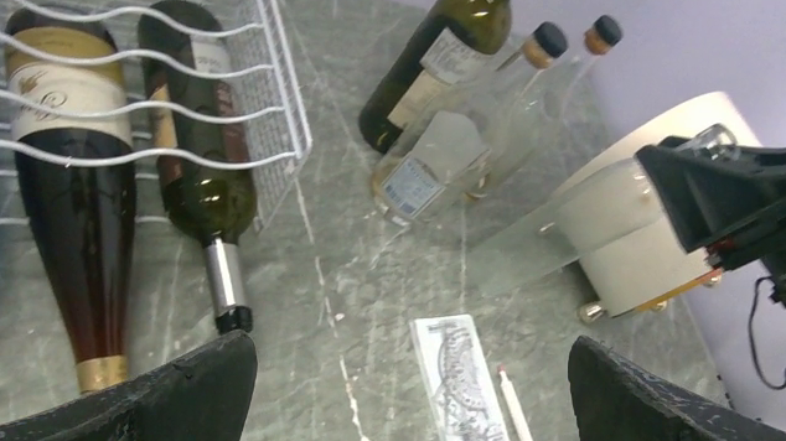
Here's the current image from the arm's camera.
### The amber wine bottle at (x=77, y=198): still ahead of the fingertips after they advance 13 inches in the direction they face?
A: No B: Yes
A: No

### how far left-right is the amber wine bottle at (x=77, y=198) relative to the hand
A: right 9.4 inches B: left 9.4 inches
B: left 9.4 inches

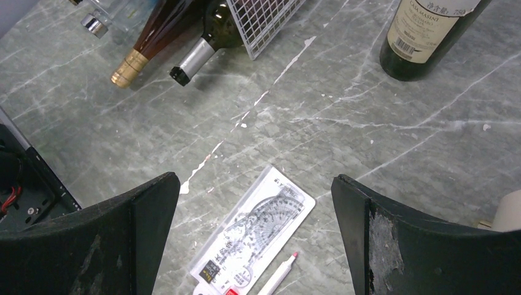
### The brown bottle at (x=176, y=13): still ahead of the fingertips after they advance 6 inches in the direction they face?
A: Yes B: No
A: Yes

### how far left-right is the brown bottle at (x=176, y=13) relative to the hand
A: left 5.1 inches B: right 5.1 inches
A: left 5.1 inches

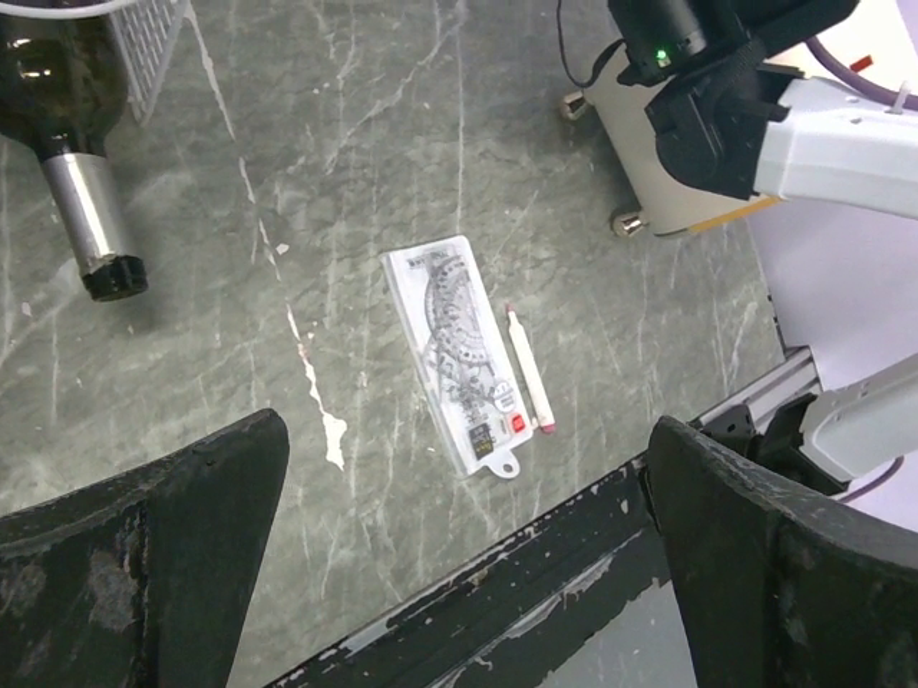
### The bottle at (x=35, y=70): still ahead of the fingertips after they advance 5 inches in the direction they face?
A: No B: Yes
B: Yes

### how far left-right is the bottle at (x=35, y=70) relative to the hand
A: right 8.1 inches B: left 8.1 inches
B: left 8.1 inches

